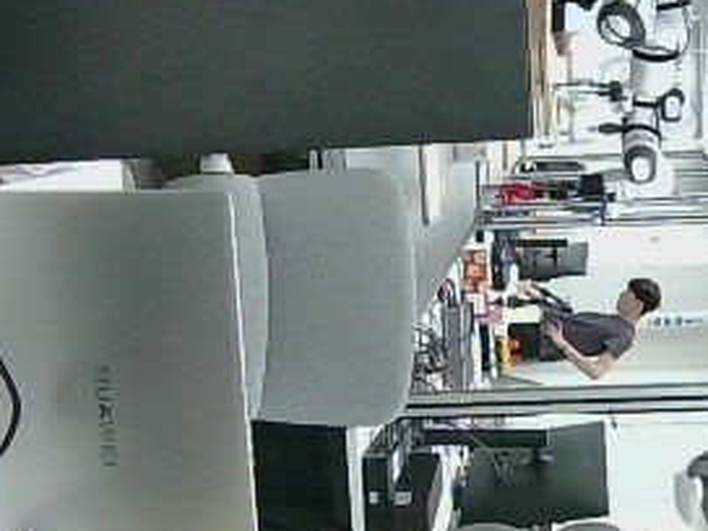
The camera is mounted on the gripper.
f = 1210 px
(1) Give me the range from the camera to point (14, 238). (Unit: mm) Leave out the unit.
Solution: 788
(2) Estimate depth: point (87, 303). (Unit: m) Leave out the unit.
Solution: 0.793
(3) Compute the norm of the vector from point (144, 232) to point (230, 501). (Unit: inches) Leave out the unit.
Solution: 7.6
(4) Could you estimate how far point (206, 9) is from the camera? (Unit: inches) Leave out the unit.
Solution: 27.4
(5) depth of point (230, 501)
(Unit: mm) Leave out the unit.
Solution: 822
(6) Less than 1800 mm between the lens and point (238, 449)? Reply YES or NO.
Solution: YES
